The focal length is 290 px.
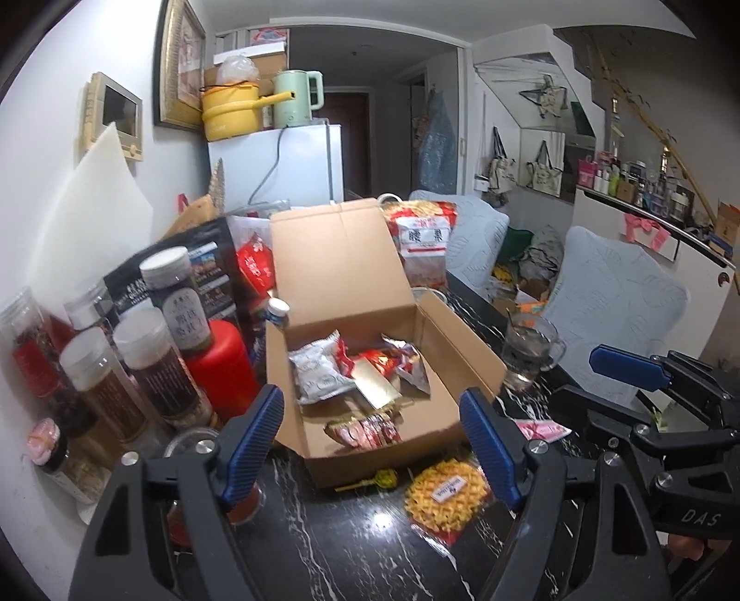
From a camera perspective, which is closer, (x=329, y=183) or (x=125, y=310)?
(x=125, y=310)

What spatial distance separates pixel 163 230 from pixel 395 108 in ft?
10.681

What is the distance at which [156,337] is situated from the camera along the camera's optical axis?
20.1 cm

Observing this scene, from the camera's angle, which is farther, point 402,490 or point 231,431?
point 402,490

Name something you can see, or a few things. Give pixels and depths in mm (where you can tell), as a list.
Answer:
- pink packet (541, 430): 343 mm
- red multi-pack (366, 430): 325 mm
- red canister (227, 365): 308 mm
- gold bar-shaped pack (375, 384): 403 mm
- glass mug (532, 356)
- white packet (319, 370): 386 mm

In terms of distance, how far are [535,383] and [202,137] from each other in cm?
142.8

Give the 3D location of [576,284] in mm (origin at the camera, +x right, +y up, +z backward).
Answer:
(612, 85, -671)

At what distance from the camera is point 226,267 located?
0.391 meters

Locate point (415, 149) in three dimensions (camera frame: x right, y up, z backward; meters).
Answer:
(0.422, 1.473, -2.229)

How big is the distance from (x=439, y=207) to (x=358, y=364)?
0.400 meters

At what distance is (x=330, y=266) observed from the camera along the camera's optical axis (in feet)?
1.635

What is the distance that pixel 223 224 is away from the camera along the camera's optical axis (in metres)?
0.380

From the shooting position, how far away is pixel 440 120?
186.6 cm

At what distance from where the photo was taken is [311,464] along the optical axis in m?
0.263

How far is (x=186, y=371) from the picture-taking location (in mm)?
248

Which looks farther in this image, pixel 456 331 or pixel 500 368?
pixel 456 331

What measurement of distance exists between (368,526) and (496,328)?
475 mm

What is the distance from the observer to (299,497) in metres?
0.292
